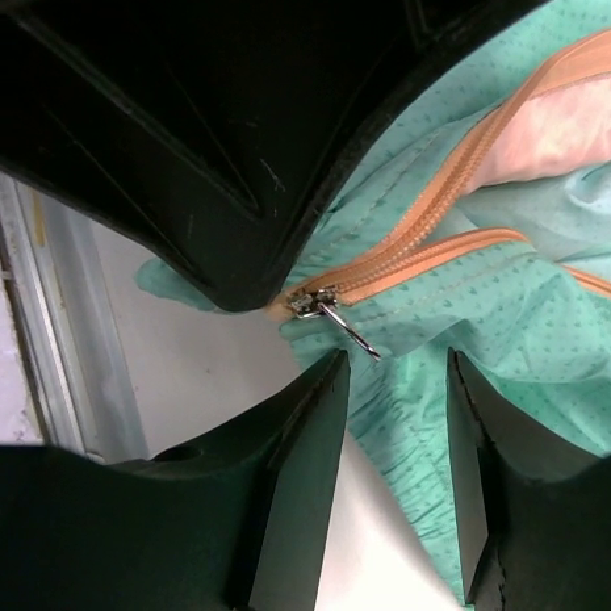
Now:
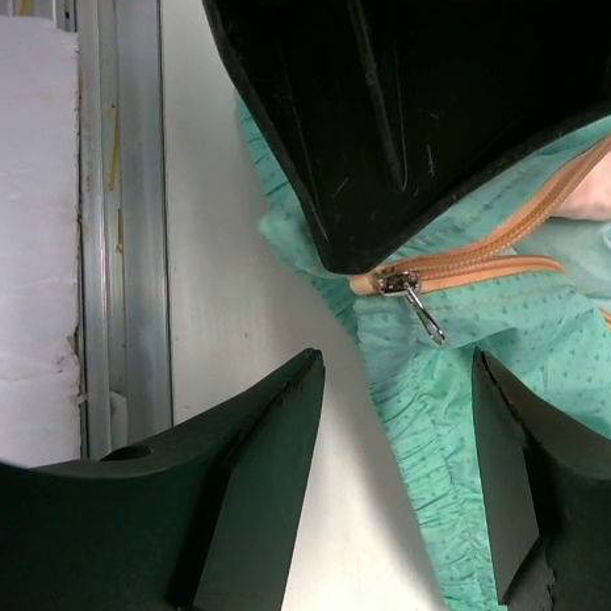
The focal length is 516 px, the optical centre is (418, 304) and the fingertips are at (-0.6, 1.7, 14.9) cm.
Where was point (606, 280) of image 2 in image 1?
[581, 239]
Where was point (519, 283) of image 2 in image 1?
[462, 267]
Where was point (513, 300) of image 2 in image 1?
[456, 289]
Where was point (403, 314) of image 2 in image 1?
[336, 331]
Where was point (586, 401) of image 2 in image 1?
[577, 369]
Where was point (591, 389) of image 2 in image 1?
[580, 358]
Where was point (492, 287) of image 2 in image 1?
[428, 280]
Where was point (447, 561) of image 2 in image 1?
[456, 571]
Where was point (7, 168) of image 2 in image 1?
out of view
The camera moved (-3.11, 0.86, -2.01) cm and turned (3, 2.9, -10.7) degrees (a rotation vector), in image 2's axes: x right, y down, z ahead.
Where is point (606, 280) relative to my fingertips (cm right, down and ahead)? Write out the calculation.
Same point in image 1: (581, 239)
Lens distortion: small
With the camera's turn undone = (581, 239) rotated by (-3, -2.9, 10.7) degrees = (559, 295)
Disparity in x = 559 - 606 = -47 px
Pixels from centre = 559 - 418 = 141 px
Depth = (focal length * move right - pixels from centre * move ahead) / disparity = (516 * (-3.11) - 141 * (-2.01)) / (-47) = (-1604.76 - (-283.41)) / (-47) = -1321.35 / (-47) = 28.1 cm
Right of the camera = (x - centre x) * depth / focal length = (606 - 418) * 28.1 / 516 = 10.2 cm
Down from the camera = (y - centre y) * depth / focal length = (280 - 304) * 28.1 / 516 = -1.3 cm
Offset = (right, down, depth) - fingertips = (10.2, -1.3, 28.1) - (-0.6, 1.7, 14.9) = (10.8, -3.0, 13.2) cm
Between the fingers? no
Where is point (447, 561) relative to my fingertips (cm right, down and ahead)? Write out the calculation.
Same point in image 1: (456, 571)
Lens distortion: small
With the camera's turn undone = (456, 571) rotated by (-3, -2.9, 10.7) degrees = (376, 606)
Disparity in x = 376 - 447 = -71 px
Pixels from centre = 376 - 418 = -42 px
Depth = (focal length * move right - pixels from centre * move ahead) / disparity = (516 * (-3.11) - (-42) * (-2.01)) / (-71) = (-1604.76 - 84.42) / (-71) = -1689.18 / (-71) = 23.8 cm
Right of the camera = (x - centre x) * depth / focal length = (447 - 418) * 23.8 / 516 = 1.3 cm
Down from the camera = (y - centre y) * depth / focal length = (561 - 304) * 23.8 / 516 = 11.9 cm
Offset = (right, down, depth) - fingertips = (1.3, 11.9, 23.8) - (-0.6, 1.7, 14.9) = (1.9, 10.2, 8.9) cm
Between the fingers? no
